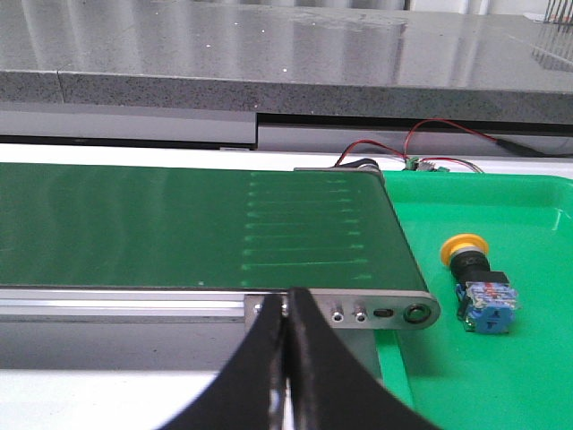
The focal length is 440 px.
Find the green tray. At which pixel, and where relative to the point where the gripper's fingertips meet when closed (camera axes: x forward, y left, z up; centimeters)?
(528, 377), offset (17.6, -15.8, -8.2)

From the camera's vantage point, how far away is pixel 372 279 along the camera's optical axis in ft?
0.883

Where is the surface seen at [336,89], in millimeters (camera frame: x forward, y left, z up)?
(514, -61, 134)

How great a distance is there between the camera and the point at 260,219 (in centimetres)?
32.2

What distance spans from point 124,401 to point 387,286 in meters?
0.175

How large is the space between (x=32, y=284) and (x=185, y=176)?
146mm

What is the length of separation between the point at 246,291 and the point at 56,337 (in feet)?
0.401

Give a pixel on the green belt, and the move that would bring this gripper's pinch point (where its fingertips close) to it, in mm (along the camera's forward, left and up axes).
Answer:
(180, 225), offset (195, 76, 17)

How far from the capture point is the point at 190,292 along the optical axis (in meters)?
0.258

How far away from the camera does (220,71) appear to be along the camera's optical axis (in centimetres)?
53.5

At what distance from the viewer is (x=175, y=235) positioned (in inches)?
11.89

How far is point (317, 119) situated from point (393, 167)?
0.370 ft

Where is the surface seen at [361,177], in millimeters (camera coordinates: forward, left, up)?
(380, -67, 23)

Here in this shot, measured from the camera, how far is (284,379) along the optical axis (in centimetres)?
8.3

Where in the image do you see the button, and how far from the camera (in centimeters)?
(474,279), 33.2 centimeters

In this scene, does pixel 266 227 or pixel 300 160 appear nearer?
pixel 266 227

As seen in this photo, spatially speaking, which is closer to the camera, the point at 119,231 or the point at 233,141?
the point at 119,231

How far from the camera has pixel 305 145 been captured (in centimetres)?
57.4

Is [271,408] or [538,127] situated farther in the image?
[538,127]

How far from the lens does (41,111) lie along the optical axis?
52.9 centimetres
